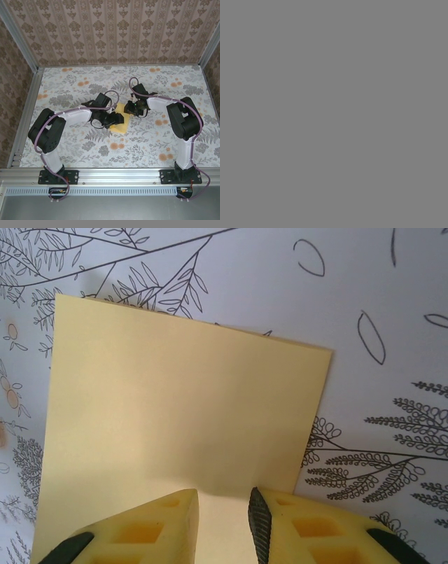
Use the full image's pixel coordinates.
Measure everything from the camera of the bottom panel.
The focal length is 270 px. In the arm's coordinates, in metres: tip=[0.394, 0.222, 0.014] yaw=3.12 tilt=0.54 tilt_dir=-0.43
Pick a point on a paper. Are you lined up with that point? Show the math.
Paper: at (183, 404)
Going straight down, the gripper lands at: (232, 496)
Offset right in the picture ≈ -0.017 m
Offset up in the picture ≈ 0.032 m
Picture right, in the arm's axes = (cos(yaw), sin(yaw)) = (cos(3.12), sin(3.12)) = (-1.000, 0.022)
Picture up, in the arm's axes = (-sin(yaw), cos(yaw)) = (-0.022, -1.000)
Move = offset right × picture right + offset up × picture up = -0.017 × (-1.000, 0.022) + 0.032 × (-0.022, -1.000) = (0.016, -0.032) m
New position = tip + move = (0.394, 0.222) + (0.016, -0.032) = (0.410, 0.190) m
Length of the move = √(0.016² + (-0.032)²) = 0.036 m
Lined up (within 0.02 m)? 0.036 ≥ 0.02, so no
